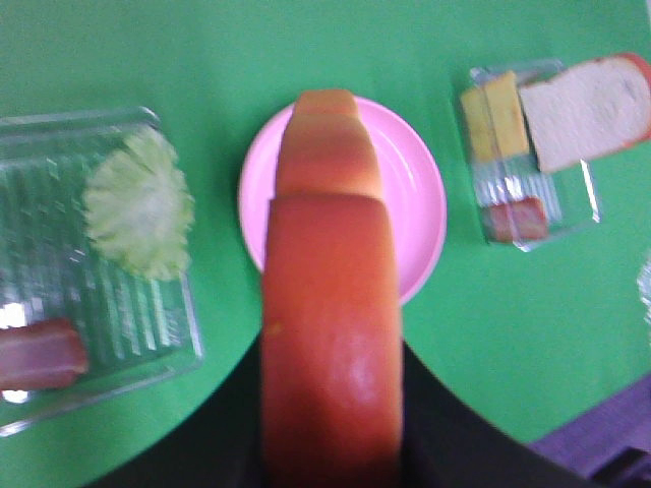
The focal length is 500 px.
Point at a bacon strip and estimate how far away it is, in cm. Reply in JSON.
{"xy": [44, 356], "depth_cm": 35.1}
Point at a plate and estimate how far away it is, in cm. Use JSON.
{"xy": [414, 192], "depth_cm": 50.1}
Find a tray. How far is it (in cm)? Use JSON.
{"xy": [134, 322], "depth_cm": 38.3}
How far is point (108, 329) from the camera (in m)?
0.374
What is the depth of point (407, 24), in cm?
53.4
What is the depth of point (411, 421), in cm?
7.5
